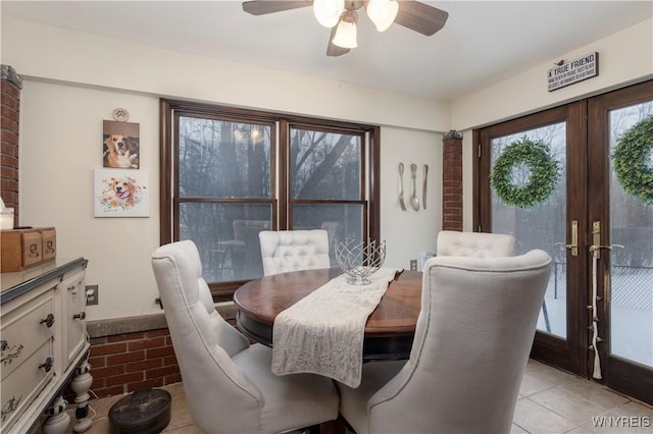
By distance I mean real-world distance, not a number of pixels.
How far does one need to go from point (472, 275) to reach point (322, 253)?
1826 millimetres

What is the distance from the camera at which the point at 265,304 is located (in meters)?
1.51

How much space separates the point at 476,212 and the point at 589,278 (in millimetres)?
1169

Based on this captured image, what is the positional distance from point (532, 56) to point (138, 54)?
2997mm

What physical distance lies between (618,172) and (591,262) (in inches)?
27.0

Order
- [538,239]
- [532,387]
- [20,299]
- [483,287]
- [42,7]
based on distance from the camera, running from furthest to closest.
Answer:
[538,239] > [532,387] > [42,7] > [20,299] > [483,287]

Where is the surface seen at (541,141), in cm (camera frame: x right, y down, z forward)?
(187, -66, 289)

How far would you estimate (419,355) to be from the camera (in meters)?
1.04

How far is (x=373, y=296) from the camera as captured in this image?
161cm

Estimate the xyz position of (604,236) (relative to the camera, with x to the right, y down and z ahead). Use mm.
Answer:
(2035, 146, 2430)

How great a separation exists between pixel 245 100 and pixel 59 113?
49.9 inches

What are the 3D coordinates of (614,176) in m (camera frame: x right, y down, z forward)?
(2.05, -0.29, 2.36)

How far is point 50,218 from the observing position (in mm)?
2203

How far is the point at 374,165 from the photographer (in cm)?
339

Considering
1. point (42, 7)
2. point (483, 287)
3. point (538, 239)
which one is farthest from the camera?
point (538, 239)

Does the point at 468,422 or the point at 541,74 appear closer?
the point at 468,422

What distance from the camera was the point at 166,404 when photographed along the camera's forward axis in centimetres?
198

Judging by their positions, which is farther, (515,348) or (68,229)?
(68,229)

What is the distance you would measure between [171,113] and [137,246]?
41.8 inches

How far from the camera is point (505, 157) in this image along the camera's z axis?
3.16 meters

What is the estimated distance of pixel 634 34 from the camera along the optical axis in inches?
86.3

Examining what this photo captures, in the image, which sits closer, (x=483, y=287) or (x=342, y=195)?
(x=483, y=287)

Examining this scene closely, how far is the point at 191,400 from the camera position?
1.32 metres
